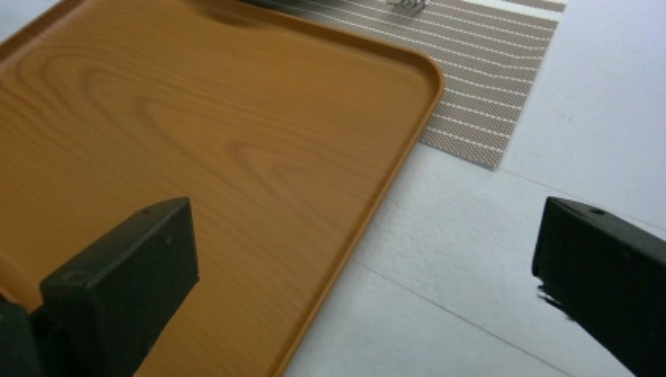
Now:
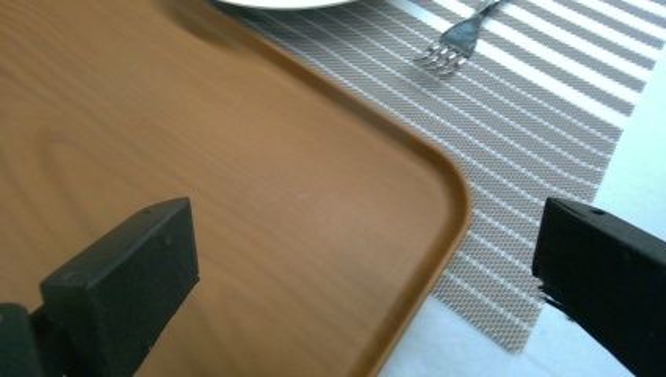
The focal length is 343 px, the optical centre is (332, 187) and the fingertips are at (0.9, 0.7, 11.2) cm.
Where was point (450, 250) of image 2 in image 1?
[426, 115]
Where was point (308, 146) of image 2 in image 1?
[322, 73]
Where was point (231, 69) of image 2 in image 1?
[259, 38]
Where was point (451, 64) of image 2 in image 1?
[419, 5]
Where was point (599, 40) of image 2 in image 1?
out of view
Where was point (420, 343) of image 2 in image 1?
[421, 175]
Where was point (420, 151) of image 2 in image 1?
[403, 60]
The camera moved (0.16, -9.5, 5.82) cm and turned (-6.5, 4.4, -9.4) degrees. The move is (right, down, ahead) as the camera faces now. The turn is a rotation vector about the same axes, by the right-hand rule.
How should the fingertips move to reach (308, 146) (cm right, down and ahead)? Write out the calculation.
In image 1: (322, 73)
Lens distortion: small
Corrected for the turn = (322, 73) rotated by (6.5, -4.4, 9.4) degrees = (318, 25)
Shift in y = 25 − 146 = -121 px
Pixels from centre = 25 − 187 = -162 px
Depth = (focal length × move down − pixels from centre × move ahead) / shift = (343 × (-9.5) − (-162) × 5.82) / (-121) = (-3258.5 − (-942.84)) / (-121) = -2315.66 / (-121) = 19.1 cm
Right of the camera = (x − centre x) × depth / focal length = (308 − 332) × 19.1 / 343 = -1.3 cm
Down from the camera = (y − centre y) × depth / focal length = (146 − 187) × 19.1 / 343 = -2.3 cm
From the fingertips = (right, down, depth) − fingertips = (-1.3, -2.3, 19.1) − (0.9, 0.7, 11.2) = (-2.2, -3.0, 7.9) cm
Would closing now pinch that exact spot? no
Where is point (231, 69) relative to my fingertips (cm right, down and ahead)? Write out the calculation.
In image 1: (259, 38)
Lens distortion: small
Corrected for the turn = (259, 38) rotated by (6.5, -4.4, 9.4) degrees = (257, -27)
Shift in y = -27 − 69 = -96 px
Pixels from centre = -27 − 187 = -214 px
Depth = (focal length × move down − pixels from centre × move ahead) / shift = (343 × (-9.5) − (-214) × 5.82) / (-96) = (-3258.5 − (-1245.48)) / (-96) = -2013.02 / (-96) = 21.0 cm
Right of the camera = (x − centre x) × depth / focal length = (231 − 332) × 21.0 / 343 = -6.2 cm
Down from the camera = (y − centre y) × depth / focal length = (69 − 187) × 21.0 / 343 = -7.2 cm
From the fingertips = (right, down, depth) − fingertips = (-6.2, -7.2, 21.0) − (0.9, 0.7, 11.2) = (-7.1, -7.9, 9.8) cm
Would closing now pinch that exact spot? no
